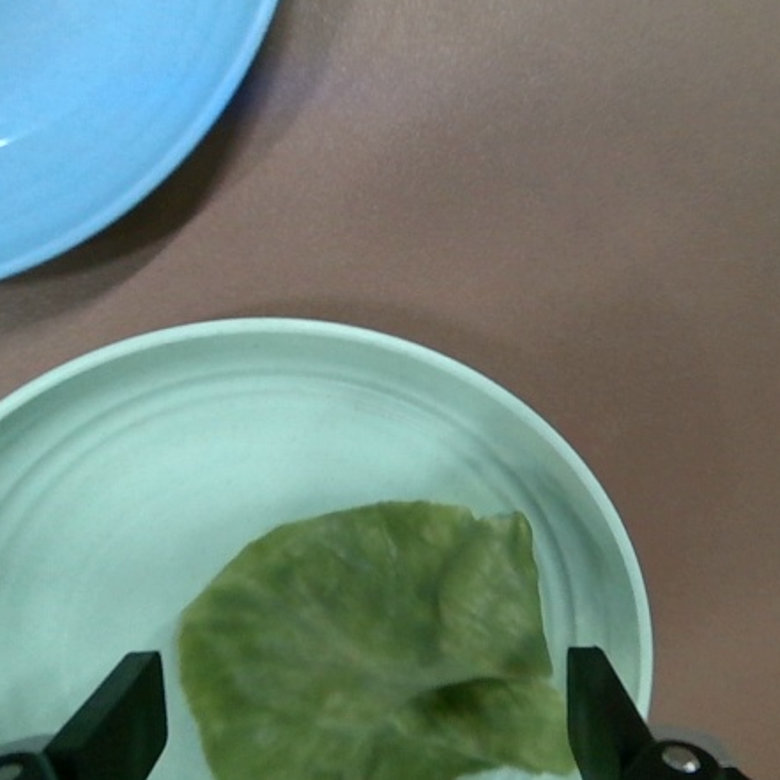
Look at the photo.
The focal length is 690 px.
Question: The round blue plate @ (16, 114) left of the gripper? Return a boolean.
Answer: True

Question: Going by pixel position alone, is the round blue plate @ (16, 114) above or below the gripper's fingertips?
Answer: Above.

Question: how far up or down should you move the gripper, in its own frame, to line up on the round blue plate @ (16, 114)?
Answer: 5.0 in up.

